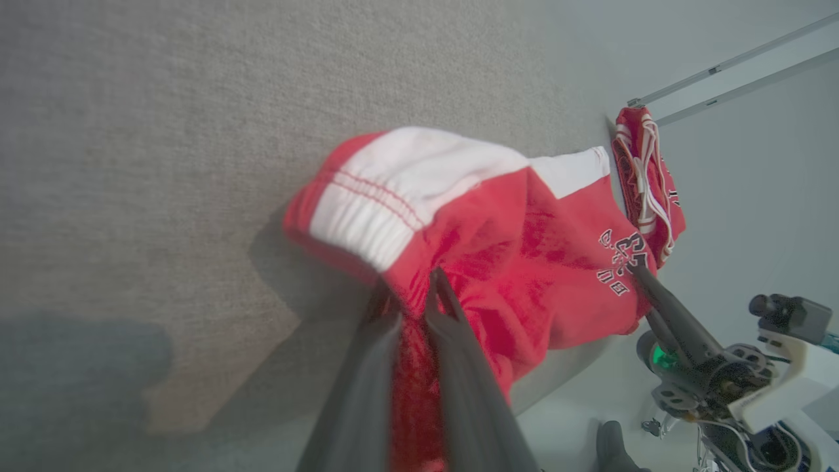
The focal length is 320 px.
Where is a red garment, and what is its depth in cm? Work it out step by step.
Position in the image: (653, 207)
Edges: (624, 108), (667, 257)
Apparent size = √((667 − 624)² + (257 − 108)²) = 155 px
Real size ≈ 17.8 cm
Depth = focal length × real size ÷ apparent size = 320 × 17.8 ÷ 155 = 36.7 cm
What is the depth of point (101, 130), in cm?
8.6
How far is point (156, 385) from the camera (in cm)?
8.9
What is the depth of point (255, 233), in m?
0.110
